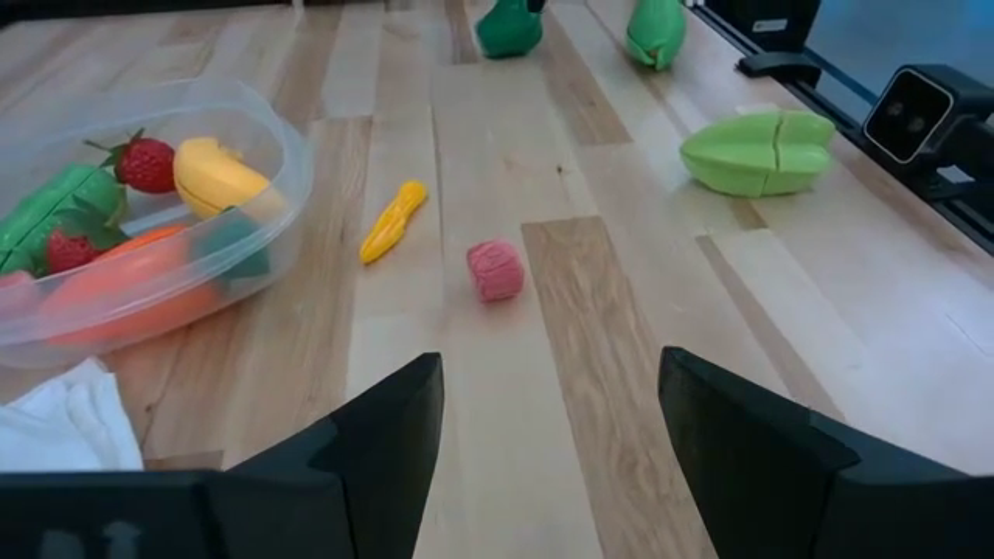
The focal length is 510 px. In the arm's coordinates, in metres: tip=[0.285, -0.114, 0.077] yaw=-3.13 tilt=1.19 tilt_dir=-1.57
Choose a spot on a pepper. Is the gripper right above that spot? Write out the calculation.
Pepper: pixel (384, 235)
Spot straight below the gripper: (530, 542)
Gap right in the picture ~ -0.072 m
Gap up in the picture ~ 0.150 m
Picture right, in the arm's axes = (cos(yaw), sin(yaw)) = (cos(-3.13), sin(-3.13)) = (-1.000, -0.012)
Picture up, in the arm's axes = (-sin(yaw), cos(yaw)) = (0.012, -1.000)
Move = gap right * picture right + gap up * picture up = -0.072 * (-1.000, -0.012) + 0.150 * (0.012, -1.000) = (0.074, -0.149) m
Target = tip + move = (0.285, -0.114) + (0.074, -0.149) = (0.359, -0.263) m
Length of the move = sqrt(0.074**2 + (-0.149)**2) = 0.166 m
Lined up (within 0.02 m)? 0.166 >= 0.02, so no
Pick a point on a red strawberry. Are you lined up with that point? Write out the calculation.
Red strawberry: pixel (140, 157)
Spot straight below the gripper: (530, 542)
Gap right in the picture ~ -0.217 m
Gap up in the picture ~ 0.194 m
Picture right, in the arm's axes = (cos(yaw), sin(yaw)) = (cos(-3.13), sin(-3.13)) = (-1.000, -0.012)
Picture up, in the arm's axes = (-sin(yaw), cos(yaw)) = (0.012, -1.000)
Move = gap right * picture right + gap up * picture up = -0.217 * (-1.000, -0.012) + 0.194 * (0.012, -1.000) = (0.219, -0.191) m
Target = tip + move = (0.285, -0.114) + (0.219, -0.191) = (0.504, -0.305) m
Length of the move = sqrt(0.219**2 + (-0.191)**2) = 0.291 m
Lined up (within 0.02 m)? 0.291 >= 0.02, so no
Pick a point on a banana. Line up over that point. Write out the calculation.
Banana: pixel (219, 184)
Spot straight below the gripper: (530, 542)
Gap right in the picture ~ -0.155 m
Gap up in the picture ~ 0.158 m
Picture right, in the arm's axes = (cos(yaw), sin(yaw)) = (cos(-3.13), sin(-3.13)) = (-1.000, -0.012)
Picture up, in the arm's axes = (-sin(yaw), cos(yaw)) = (0.012, -1.000)
Move = gap right * picture right + gap up * picture up = -0.155 * (-1.000, -0.012) + 0.158 * (0.012, -1.000) = (0.157, -0.156) m
Target = tip + move = (0.285, -0.114) + (0.157, -0.156) = (0.442, -0.270) m
Length of the move = sqrt(0.157**2 + (-0.156)**2) = 0.221 m
Lined up to begin with (within 0.02 m)? 0.221 >= 0.02, so no
